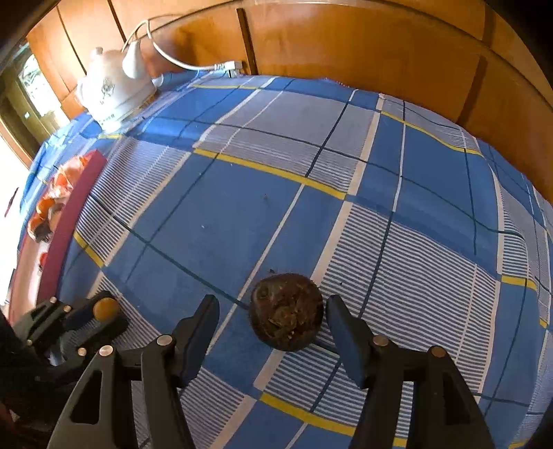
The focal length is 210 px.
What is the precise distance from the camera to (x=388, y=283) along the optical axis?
5.09 inches

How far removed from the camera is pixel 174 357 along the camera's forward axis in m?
0.064

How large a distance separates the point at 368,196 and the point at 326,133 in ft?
0.290

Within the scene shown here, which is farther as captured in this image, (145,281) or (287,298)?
(145,281)

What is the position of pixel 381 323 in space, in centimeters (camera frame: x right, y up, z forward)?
(7.2, -5.4, 11.8)

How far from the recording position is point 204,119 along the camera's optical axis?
236 mm

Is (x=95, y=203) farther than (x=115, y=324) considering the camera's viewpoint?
Yes

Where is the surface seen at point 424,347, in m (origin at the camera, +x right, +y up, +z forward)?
(0.105, -0.074, 0.104)

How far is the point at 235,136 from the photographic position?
0.692 feet

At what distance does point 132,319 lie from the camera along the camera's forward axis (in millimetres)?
135

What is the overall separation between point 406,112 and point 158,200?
0.327m

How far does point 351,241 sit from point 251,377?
11.5 centimetres

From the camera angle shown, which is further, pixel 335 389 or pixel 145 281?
pixel 145 281

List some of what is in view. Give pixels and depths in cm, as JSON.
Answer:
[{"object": "dark brown rough fruit", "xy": [286, 311], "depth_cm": 11.0}]

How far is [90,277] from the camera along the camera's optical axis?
15.5cm

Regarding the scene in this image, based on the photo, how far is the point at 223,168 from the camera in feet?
0.629

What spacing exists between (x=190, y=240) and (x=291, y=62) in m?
0.343

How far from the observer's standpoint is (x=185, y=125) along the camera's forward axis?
23.6 cm
